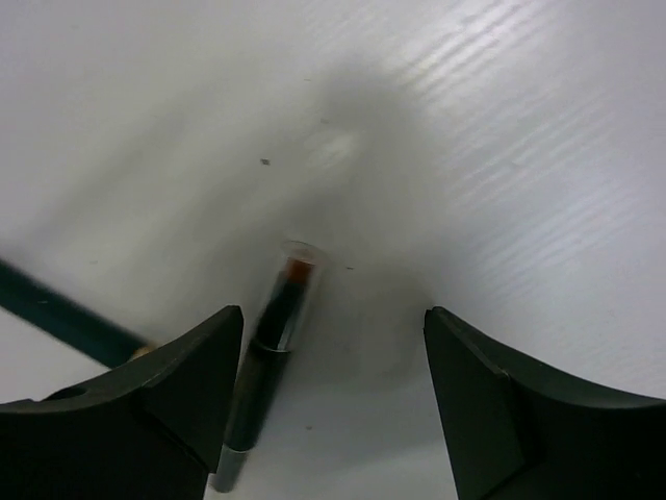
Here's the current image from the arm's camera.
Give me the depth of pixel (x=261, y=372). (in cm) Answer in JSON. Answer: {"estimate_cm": 14.9}
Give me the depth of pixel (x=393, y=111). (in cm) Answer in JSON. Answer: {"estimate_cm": 12.9}
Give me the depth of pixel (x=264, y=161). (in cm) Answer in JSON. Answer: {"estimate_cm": 13.7}
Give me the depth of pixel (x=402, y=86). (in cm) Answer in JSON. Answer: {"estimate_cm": 12.6}
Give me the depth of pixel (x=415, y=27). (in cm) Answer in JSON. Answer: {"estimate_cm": 12.1}
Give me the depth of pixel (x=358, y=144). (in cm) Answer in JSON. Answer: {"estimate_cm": 13.3}
